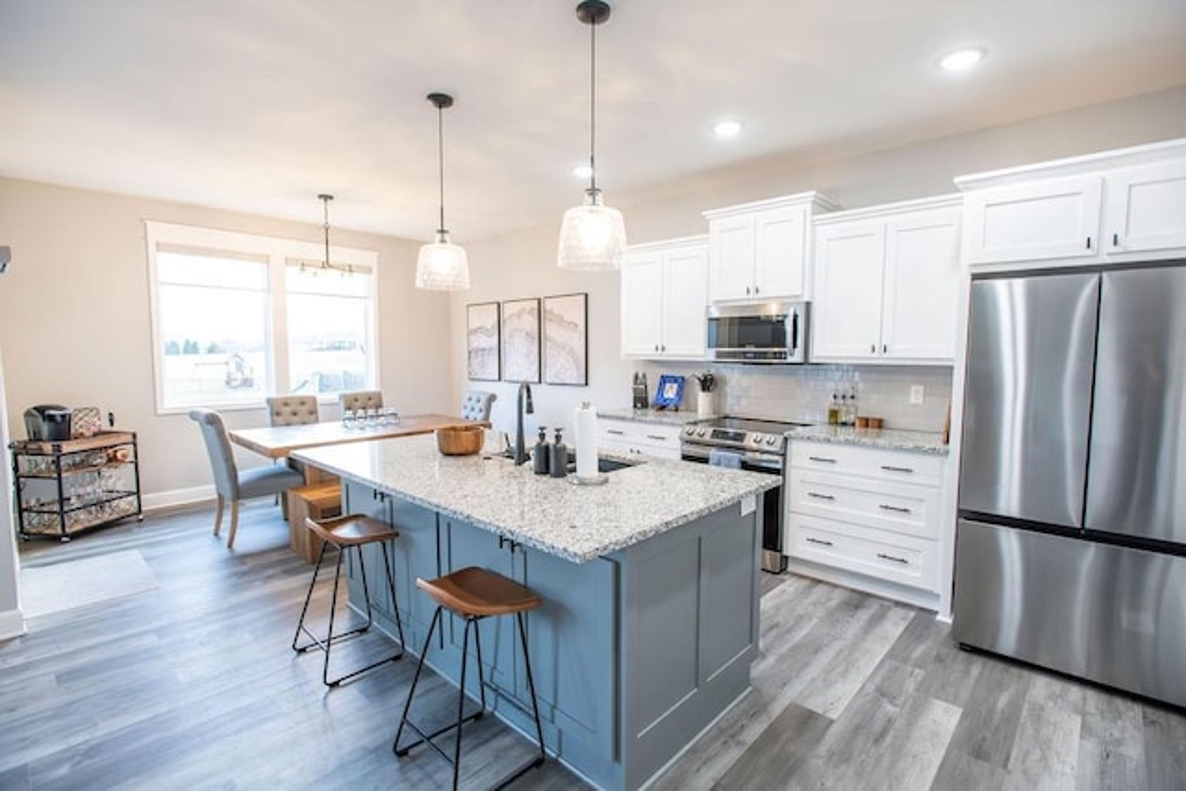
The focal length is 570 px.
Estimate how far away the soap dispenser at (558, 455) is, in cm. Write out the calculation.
Endpoints: (559, 427), (558, 477)
Physical span ≈ 21.0 cm
Span in the image = sqrt((559 - 558)^2 + (477 - 427)^2) = 50 px
Depth = focal length * physical span / span in the image = 570 * 21.0 / 50 = 239.4 cm
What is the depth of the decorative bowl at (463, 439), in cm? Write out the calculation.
Endpoints: (436, 440), (484, 440)
Physical span ≈ 24.1 cm
Span in the image = 484 - 436 = 48 px
Depth = focal length * physical span / span in the image = 570 * 24.1 / 48 = 286.2 cm
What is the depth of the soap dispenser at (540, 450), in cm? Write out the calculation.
Endpoints: (540, 426), (540, 475)
Physical span ≈ 20.9 cm
Span in the image = 475 - 426 = 49 px
Depth = focal length * physical span / span in the image = 570 * 20.9 / 49 = 243.1 cm
